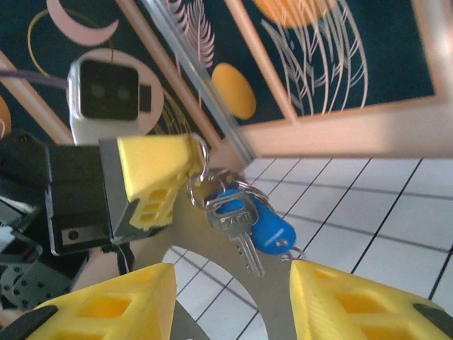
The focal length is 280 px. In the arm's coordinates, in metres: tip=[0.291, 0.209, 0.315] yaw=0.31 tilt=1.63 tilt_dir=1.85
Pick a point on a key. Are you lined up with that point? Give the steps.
Key: pixel (236, 222)
Where the gripper would land if lowered vertically: below the picture
Gap right in the picture ~ 0.000 m
Gap up in the picture ~ 0.040 m
Picture right, in the arm's axes = (cos(yaw), sin(yaw)) = (cos(0.31), sin(0.31)) = (0.952, 0.305)
Picture up, in the arm's axes = (-sin(yaw), cos(yaw)) = (-0.305, 0.952)
Move = gap right * picture right + gap up * picture up = 0.000 * (0.952, 0.305) + 0.040 * (-0.305, 0.952) = (-0.012, 0.038) m
New position = tip + move = (0.291, 0.209) + (-0.012, 0.038) = (0.279, 0.247) m
Length of the move = sqrt((-0.012)**2 + 0.038**2) = 0.040 m
Lined up (within 0.02 m)? 0.040 >= 0.02, so no
